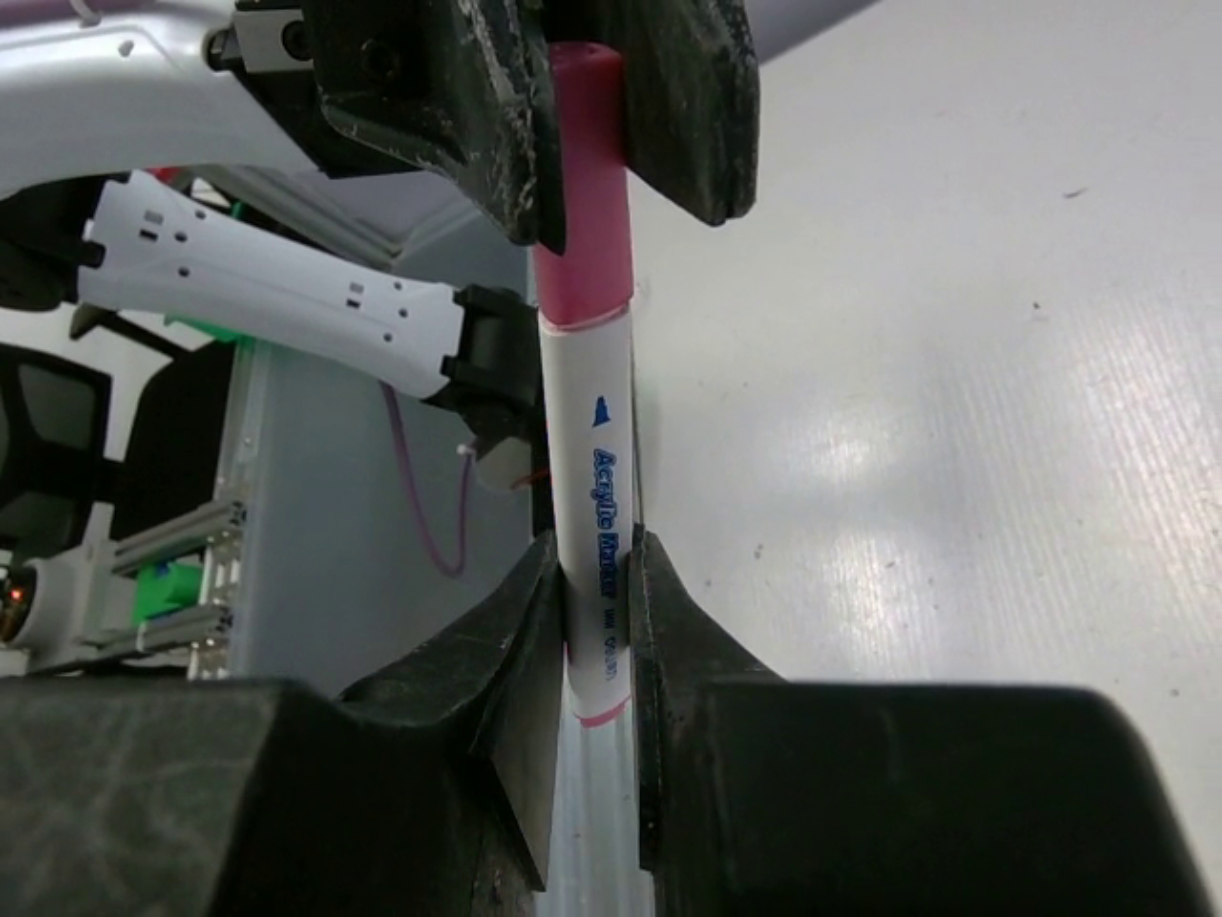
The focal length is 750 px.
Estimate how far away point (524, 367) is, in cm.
49.3
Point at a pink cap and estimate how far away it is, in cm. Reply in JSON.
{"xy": [583, 281], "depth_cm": 10.0}
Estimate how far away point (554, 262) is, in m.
0.099
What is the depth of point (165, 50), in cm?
23.8
